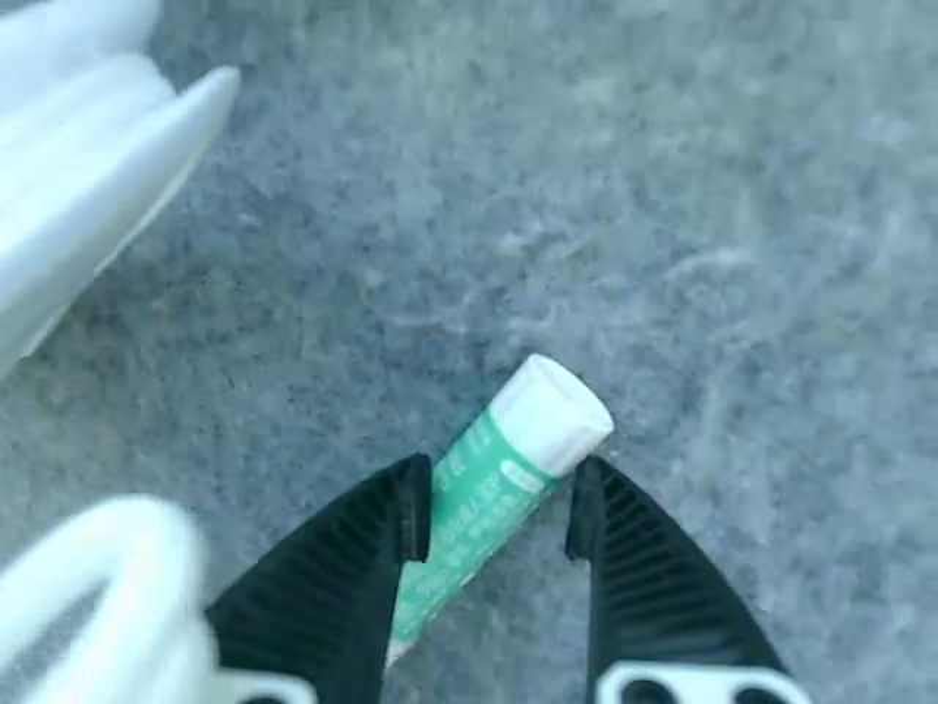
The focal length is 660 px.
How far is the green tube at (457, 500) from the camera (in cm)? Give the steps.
True span ≈ 1.8 cm
Edges: (432, 477), (503, 543)
Span in the image = √((503 − 432)² + (543 − 477)²) = 97 px
Distance from the camera = focal length × true span ÷ span in the image = 660 × 1.8 ÷ 97 = 12.2 cm
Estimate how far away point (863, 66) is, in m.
0.106
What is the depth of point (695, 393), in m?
0.121
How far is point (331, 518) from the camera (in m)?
0.106
